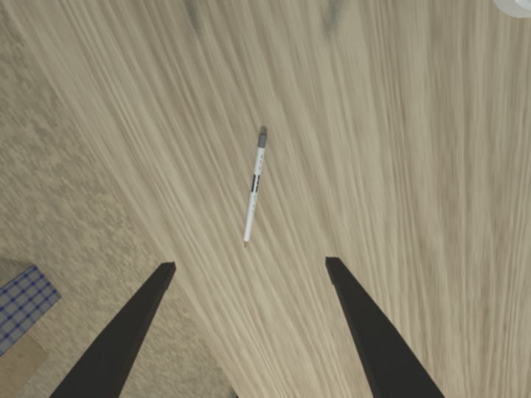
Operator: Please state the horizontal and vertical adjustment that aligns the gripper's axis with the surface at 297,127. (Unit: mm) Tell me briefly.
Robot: 47 mm to the right and 64 mm up, then it's aligned.
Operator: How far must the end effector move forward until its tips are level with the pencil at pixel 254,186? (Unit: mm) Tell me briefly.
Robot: Close to 131 mm.
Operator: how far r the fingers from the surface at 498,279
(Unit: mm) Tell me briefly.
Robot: Estimated at 383 mm.
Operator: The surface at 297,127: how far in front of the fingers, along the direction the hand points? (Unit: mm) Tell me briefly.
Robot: Looks like 141 mm.
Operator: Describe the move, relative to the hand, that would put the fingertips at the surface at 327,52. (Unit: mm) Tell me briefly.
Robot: 72 mm to the right, 134 mm up and 144 mm forward from the fingertips.
